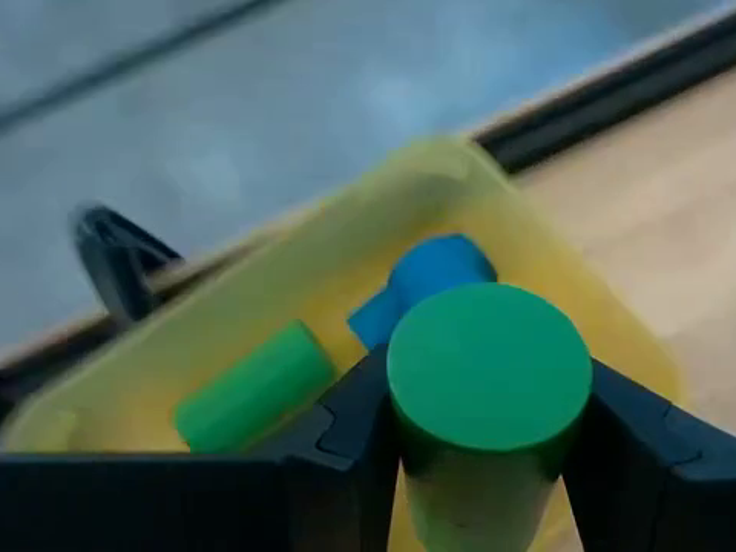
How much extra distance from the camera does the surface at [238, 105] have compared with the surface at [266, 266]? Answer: That's about 41.7 inches.
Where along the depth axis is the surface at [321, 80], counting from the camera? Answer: It's 48.4 inches away.
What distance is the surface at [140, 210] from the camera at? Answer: About 47.2 inches from the camera.
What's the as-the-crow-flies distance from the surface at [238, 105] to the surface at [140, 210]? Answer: Somewhere around 13.5 inches.
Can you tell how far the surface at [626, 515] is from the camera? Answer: Looks like 2.6 inches.
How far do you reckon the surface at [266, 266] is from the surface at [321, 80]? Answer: I get 45.0 inches.
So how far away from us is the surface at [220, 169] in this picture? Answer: About 47.1 inches from the camera.
